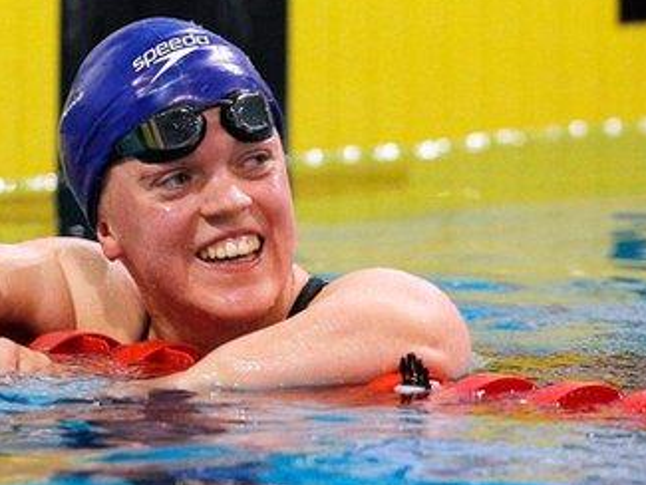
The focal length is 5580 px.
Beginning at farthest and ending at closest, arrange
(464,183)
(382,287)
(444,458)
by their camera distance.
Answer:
1. (464,183)
2. (382,287)
3. (444,458)

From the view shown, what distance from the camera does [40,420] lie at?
9201mm

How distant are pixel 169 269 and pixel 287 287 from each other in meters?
0.33

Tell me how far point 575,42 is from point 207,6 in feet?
13.2

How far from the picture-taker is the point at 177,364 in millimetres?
10175

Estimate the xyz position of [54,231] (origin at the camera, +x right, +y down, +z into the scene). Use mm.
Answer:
(-777, -32, 16168)

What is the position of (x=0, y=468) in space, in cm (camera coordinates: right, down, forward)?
(-48, 34, 832)

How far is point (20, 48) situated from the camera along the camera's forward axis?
17.8 m

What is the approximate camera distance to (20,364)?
1001 centimetres

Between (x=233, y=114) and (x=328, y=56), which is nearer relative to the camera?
(x=233, y=114)

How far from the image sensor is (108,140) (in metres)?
9.98

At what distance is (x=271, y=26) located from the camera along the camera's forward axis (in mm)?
19274

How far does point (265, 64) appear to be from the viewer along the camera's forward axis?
19.1 m

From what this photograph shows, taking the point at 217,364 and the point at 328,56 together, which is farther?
the point at 328,56

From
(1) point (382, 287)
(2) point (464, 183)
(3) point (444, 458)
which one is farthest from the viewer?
(2) point (464, 183)

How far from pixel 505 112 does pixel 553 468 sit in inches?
509

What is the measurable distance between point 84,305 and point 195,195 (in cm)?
102

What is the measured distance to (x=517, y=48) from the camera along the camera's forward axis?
21.3m

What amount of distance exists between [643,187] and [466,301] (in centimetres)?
566

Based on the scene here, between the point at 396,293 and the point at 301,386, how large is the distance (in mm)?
301

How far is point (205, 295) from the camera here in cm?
1001

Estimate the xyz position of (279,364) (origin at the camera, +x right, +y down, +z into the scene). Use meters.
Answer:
(-0.08, 0.21, 9.81)

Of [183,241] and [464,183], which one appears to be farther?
[464,183]
